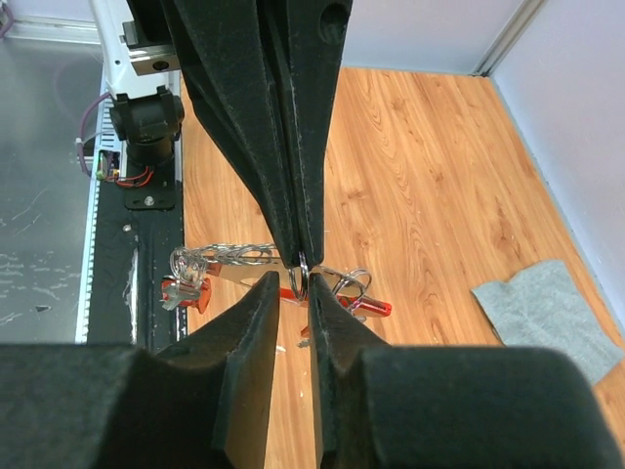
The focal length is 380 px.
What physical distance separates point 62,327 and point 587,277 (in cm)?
84.0

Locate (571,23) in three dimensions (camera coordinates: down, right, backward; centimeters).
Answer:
(-40.4, 50.9, -73.1)

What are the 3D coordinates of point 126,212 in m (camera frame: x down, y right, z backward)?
(-0.028, -0.264, -0.546)

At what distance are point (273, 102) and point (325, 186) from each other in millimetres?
546

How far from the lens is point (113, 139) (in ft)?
1.967

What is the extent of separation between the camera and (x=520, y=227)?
70.6 centimetres

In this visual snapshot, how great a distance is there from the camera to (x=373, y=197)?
661 mm

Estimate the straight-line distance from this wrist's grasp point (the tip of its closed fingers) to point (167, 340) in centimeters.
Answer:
39.4

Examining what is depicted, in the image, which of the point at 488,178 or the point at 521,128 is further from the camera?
the point at 521,128

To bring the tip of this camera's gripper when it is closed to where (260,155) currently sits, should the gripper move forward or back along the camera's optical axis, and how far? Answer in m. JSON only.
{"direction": "back", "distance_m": 0.037}

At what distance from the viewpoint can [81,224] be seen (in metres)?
0.524

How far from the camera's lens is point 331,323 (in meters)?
0.093

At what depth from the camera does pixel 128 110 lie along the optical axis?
1.513 ft

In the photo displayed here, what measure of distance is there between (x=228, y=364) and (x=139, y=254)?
0.511 metres

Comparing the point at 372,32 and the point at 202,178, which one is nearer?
the point at 202,178

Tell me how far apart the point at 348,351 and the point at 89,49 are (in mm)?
806

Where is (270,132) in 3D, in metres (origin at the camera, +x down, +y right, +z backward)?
(-0.029, -0.011, -0.109)

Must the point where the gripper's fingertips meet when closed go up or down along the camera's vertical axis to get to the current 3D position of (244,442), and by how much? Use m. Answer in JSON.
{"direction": "down", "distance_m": 0.020}

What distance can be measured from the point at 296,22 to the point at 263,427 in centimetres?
10.4

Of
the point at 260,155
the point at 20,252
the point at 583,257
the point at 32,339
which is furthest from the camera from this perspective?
the point at 583,257

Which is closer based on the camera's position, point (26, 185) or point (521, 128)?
point (26, 185)

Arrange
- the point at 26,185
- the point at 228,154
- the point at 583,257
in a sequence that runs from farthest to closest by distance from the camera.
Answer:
1. the point at 583,257
2. the point at 26,185
3. the point at 228,154

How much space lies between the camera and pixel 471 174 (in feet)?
2.430

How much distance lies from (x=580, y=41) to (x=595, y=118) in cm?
15.4

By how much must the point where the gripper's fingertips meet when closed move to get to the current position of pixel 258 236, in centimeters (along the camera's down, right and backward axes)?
(-1.2, -7.1, -42.8)

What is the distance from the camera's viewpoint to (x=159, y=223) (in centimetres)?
55.0

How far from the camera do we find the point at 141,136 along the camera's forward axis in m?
0.487
